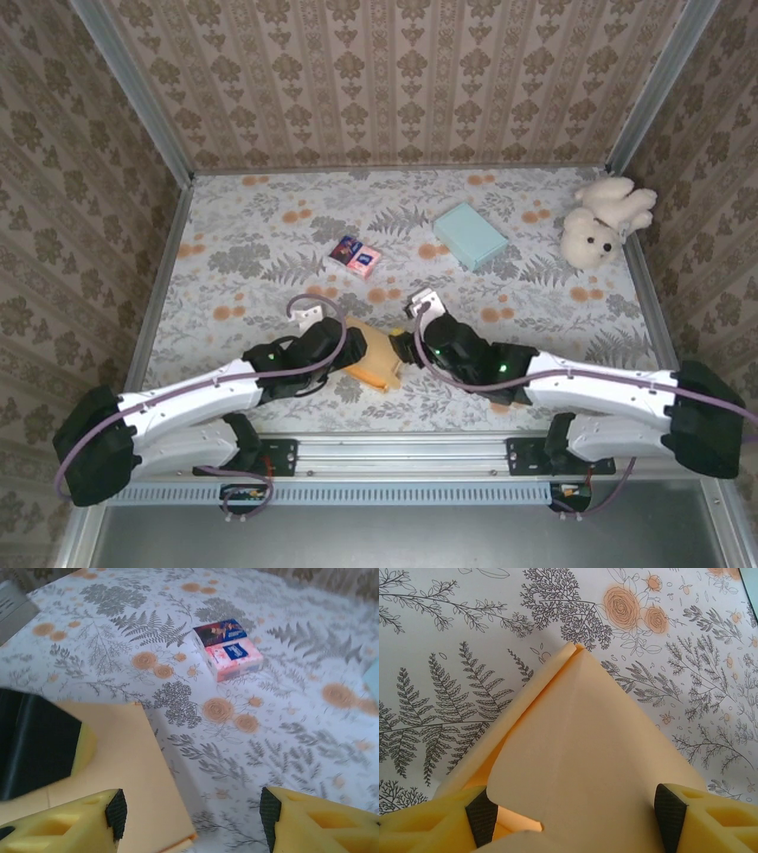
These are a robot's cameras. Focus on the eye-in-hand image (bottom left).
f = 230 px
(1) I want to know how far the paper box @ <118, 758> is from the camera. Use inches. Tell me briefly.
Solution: That's 7.8 in.
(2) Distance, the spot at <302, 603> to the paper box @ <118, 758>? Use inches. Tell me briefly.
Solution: Straight line: 18.2 in.
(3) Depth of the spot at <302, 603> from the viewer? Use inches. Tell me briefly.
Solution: The depth is 18.1 in.
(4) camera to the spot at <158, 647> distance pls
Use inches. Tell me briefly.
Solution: Somewhere near 15.3 in.
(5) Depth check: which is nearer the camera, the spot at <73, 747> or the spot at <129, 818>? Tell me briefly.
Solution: The spot at <73, 747>, it seems.
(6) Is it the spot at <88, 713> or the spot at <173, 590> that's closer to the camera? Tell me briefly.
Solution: The nearer one is the spot at <88, 713>.
